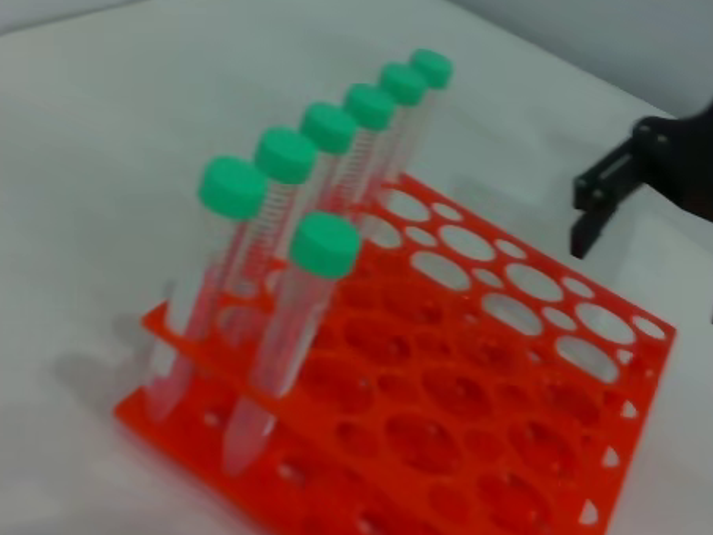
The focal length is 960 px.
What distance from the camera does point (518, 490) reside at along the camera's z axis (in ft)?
1.169

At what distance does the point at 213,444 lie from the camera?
1.168 feet

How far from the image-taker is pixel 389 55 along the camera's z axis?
76.2 centimetres

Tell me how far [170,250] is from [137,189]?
0.050 metres

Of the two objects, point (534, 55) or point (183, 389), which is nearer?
point (183, 389)

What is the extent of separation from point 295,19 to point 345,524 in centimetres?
49.4

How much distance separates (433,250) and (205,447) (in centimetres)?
14.7

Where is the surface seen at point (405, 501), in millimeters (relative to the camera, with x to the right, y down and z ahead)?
(16, 77, 317)

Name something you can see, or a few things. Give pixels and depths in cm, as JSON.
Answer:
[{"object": "rack", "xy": [432, 512], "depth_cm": 31.7}]

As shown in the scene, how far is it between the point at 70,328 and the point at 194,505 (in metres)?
0.097

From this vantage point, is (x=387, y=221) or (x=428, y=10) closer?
(x=387, y=221)

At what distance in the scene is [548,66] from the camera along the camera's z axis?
885mm

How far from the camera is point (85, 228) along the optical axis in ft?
1.455

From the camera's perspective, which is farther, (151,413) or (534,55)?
(534,55)

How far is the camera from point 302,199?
0.365m

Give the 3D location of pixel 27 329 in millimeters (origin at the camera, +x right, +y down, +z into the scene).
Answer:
(-132, 25, 379)

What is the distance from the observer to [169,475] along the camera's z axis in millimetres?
349

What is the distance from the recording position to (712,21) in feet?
2.850
